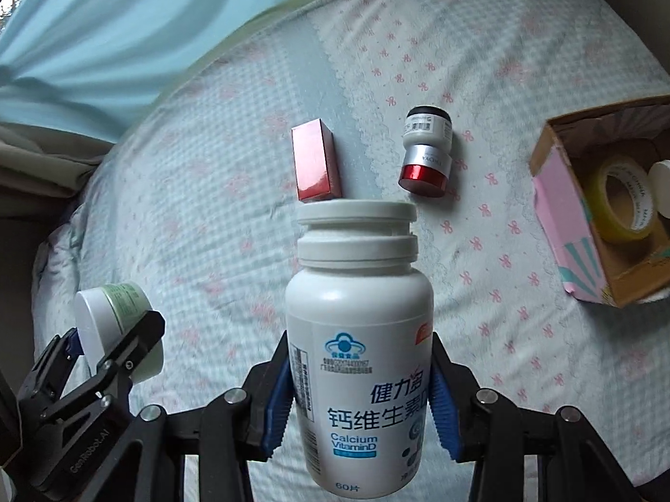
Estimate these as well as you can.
**Question:** Teleop here, how wide is the white calcium bottle at (359,308) so I can set the jaws? Reply in plain English.
**Answer:** To fit around the white calcium bottle at (359,308), the fingers should spread 4.4 centimetres.

**Question:** how far is the white calcium bottle at (359,308) from the red box at (313,141) in real life
Reply in plain English.
**Answer:** The distance from the red box at (313,141) to the white calcium bottle at (359,308) is 30.9 centimetres.

**Question:** Let me know the depth of the red box at (313,141). Reply in plain English.
**Answer:** Along the camera's viewing axis, the red box at (313,141) is 33.4 centimetres out.

